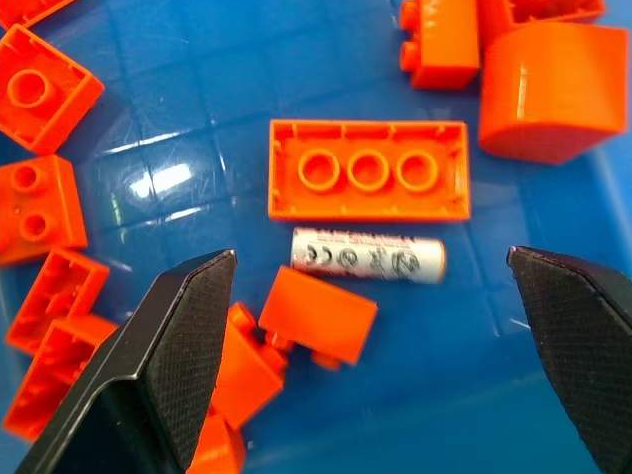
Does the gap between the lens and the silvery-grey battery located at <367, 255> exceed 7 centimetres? yes
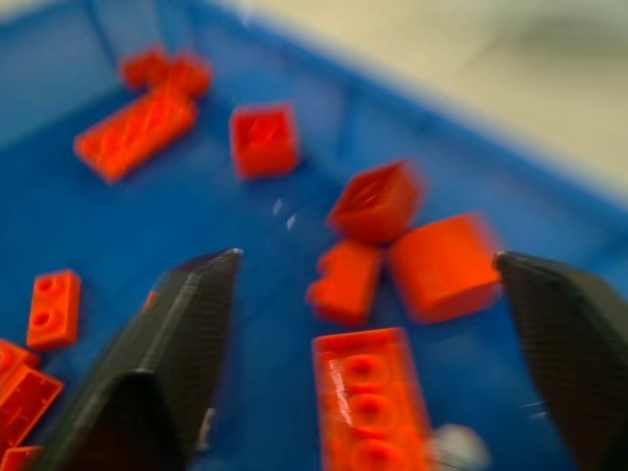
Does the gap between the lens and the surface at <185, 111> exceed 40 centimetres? no
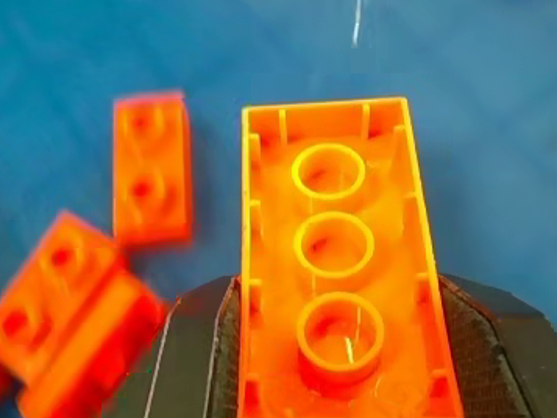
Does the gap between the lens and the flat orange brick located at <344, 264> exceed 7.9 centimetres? yes
